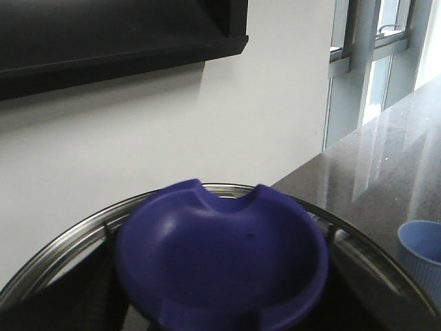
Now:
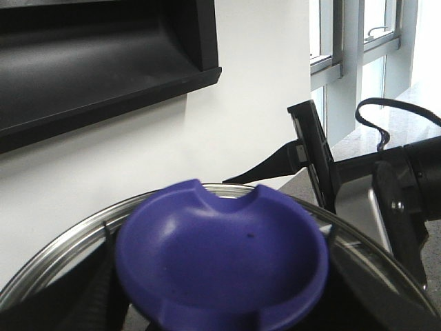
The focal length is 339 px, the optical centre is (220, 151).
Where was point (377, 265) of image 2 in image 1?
moved
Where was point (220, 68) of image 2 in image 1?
[247, 37]
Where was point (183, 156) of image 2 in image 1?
[193, 132]
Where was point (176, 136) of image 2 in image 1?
[188, 108]
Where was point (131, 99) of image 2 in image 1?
[150, 57]
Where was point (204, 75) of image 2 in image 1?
[230, 42]
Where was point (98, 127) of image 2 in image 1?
[107, 87]
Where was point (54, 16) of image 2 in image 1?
out of view
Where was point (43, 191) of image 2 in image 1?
[39, 152]
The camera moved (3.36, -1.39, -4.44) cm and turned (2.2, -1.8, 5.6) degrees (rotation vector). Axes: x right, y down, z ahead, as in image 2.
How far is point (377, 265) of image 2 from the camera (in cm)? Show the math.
Match in image 1: it moved, so can't triangulate
Depth ≈ 15.1 cm
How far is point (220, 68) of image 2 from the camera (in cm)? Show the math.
Match in image 1: (247, 37)
Lens distortion: small
With the camera's turn undone = (247, 37) rotated by (-2.2, 1.8, -5.6) degrees = (247, 48)
Parallax in x = 247 - 220 = 27 px
Pixels from centre = 247 - 220 = 27 px
Depth = (focal length · move right - pixels from centre · move ahead) / parallax = (339 · 3.36 - 27 · (-4.44)) / 27 = (1139.04 - (-119.88)) / 27 = 1258.92 / 27 = 46.6 cm
